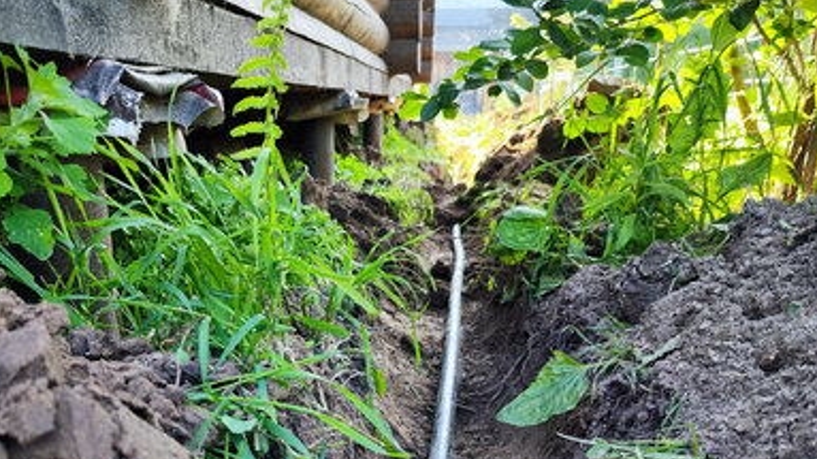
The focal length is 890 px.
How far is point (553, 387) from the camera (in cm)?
200.4
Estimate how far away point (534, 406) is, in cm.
197.5
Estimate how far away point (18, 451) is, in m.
1.153
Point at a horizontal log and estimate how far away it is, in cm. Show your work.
Pixel: (325, 105)
Endpoints: (284, 112), (370, 101)
Apparent size = √((370 − 284)² + (112 − 101)²) = 87 px
Actual size ≈ 41.1 cm
Distance from the camera = focal length × actual size ÷ apparent size = 890 × 41.1 ÷ 87 = 420.4 cm
